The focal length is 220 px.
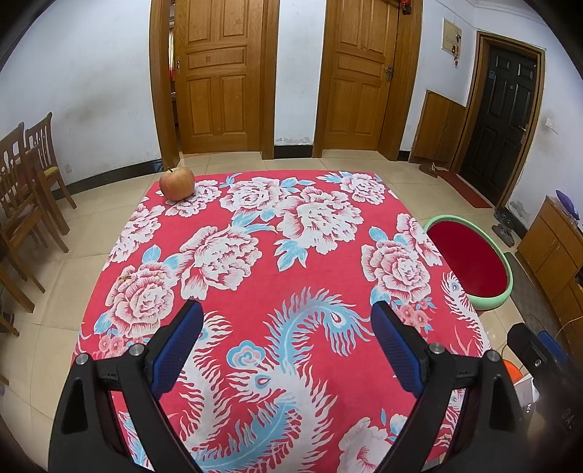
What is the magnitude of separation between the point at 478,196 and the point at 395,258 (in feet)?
8.280

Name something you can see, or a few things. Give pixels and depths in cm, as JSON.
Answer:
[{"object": "apple", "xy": [177, 183], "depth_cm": 36.0}, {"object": "red floral cloth", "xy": [277, 262], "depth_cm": 29.4}]

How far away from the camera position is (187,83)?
4.827 ft

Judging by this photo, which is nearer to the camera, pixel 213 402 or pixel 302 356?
pixel 213 402

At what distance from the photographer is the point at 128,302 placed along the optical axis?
0.225m

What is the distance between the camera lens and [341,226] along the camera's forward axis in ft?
1.172

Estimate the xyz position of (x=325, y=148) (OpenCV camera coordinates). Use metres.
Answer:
(0.369, -0.945, 2.124)

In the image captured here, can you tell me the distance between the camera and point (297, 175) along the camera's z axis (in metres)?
0.484

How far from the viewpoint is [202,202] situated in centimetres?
39.4

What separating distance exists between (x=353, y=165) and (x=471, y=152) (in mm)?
1711

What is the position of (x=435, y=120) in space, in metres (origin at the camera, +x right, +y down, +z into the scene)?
(1.592, -1.309, 1.784)

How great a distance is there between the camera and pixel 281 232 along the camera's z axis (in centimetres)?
33.8

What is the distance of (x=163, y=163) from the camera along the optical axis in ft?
5.400

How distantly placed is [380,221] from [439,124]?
2.430 metres

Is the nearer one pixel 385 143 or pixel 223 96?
pixel 223 96

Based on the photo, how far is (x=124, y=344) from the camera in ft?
0.604

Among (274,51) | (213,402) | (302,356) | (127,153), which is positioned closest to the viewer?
(213,402)

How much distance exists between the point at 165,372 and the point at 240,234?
276mm
